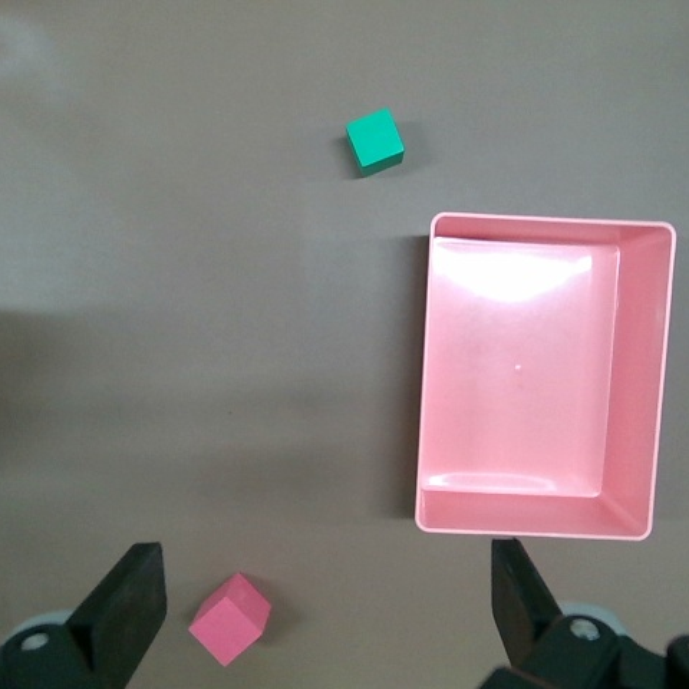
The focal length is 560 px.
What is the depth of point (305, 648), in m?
0.675
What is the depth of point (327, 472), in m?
0.658
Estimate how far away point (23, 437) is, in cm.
65.8
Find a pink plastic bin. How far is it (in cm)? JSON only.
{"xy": [549, 307], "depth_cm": 64.0}
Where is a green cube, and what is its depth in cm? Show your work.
Location: (372, 135)
Opposite edges: (354, 150), (398, 133)
Span in the image = sqrt((398 - 354)^2 + (150 - 133)^2) = 47 px
Real span: about 4.9 cm
Depth = focal length * real span / span in the image = 560 * 4.9 / 47 = 58.4 cm
